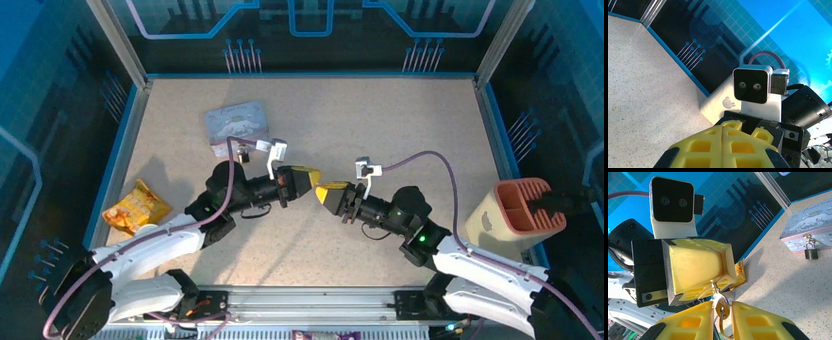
The single tin at pixel (814,224) lies at roughly 14.1 inches from the camera.
The scene depth at the point at (657,259) is 5.3 inches.
The distance from the camera to the point at (654,288) exceeds that to the point at (691,315) by 2.5 inches.
Measured in 3D, the distance from the single tin at pixel (814,224) to the point at (691,315) is 16.0 inches.
The point at (713,231) lies at a distance from the point at (742,294) of about 14.5 inches.
The distance from the camera to the point at (713,231) is 28.6 inches.
Along the camera's viewing axis, the point at (800,204) is 26.1 inches out.
The z-distance from the camera to the point at (742,294) is 20.4 inches.
